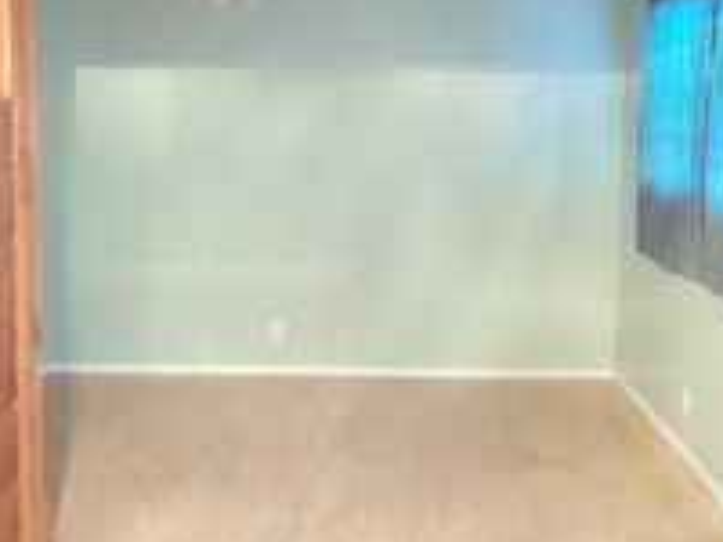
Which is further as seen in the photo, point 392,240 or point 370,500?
point 392,240

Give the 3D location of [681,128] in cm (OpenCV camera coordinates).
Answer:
(136, -61, 421)

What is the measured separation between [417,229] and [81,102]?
2.01m

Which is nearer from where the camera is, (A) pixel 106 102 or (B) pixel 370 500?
(B) pixel 370 500

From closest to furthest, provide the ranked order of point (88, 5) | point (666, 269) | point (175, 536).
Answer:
point (175, 536), point (666, 269), point (88, 5)

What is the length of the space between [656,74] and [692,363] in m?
1.37

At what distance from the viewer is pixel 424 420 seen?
482cm

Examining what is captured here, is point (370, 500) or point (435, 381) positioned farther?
point (435, 381)

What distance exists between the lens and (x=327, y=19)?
17.7ft

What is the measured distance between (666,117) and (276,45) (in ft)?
7.06

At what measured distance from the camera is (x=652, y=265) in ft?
15.8

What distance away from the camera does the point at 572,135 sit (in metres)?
5.43

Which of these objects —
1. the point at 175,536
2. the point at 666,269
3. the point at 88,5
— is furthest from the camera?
the point at 88,5

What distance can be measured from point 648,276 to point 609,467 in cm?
113

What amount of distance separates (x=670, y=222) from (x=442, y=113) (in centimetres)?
157

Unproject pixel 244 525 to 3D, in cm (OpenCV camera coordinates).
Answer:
(-40, 87, 350)

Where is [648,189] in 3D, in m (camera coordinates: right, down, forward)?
(1.37, -0.39, 4.73)

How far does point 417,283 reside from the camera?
5.61m

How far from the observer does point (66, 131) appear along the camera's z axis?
18.3 ft

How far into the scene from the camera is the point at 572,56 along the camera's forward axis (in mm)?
5357

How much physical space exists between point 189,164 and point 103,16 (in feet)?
3.10

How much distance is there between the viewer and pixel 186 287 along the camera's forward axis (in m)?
5.68

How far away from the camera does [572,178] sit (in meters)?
5.47
